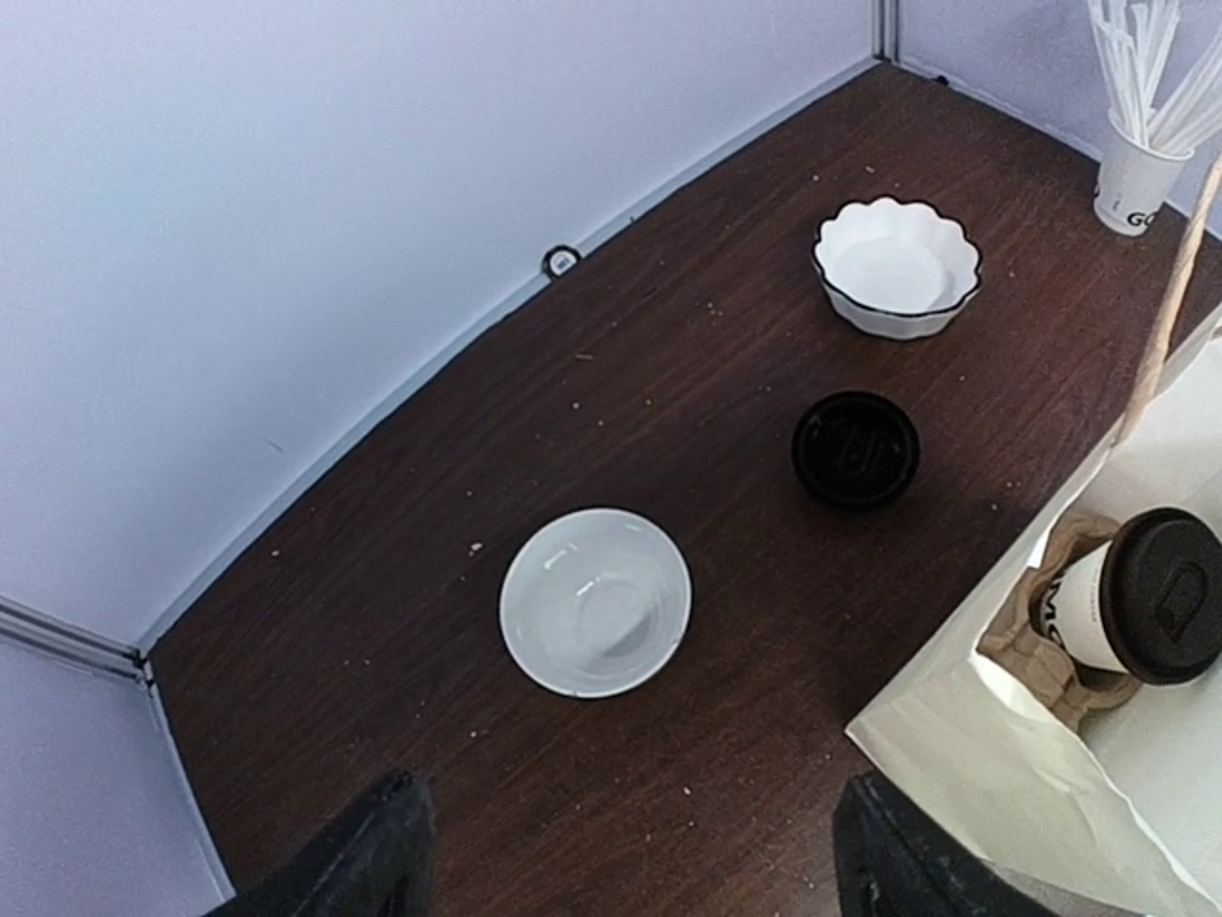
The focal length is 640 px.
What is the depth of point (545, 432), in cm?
51.4
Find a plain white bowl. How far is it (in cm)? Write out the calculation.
Location: (596, 593)
Edges: (501, 603), (690, 603)
Size in pixels = 690 - 501 = 189 px
Real size ~ 11.7 cm
Distance from the camera = focal length * real size / size in pixels = 640 * 11.7 / 189 = 39.6 cm
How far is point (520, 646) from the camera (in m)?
0.377
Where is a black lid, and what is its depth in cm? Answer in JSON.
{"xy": [854, 440], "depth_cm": 43.8}
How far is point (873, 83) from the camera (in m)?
0.645
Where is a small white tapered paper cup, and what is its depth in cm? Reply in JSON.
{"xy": [1138, 176], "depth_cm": 40.8}
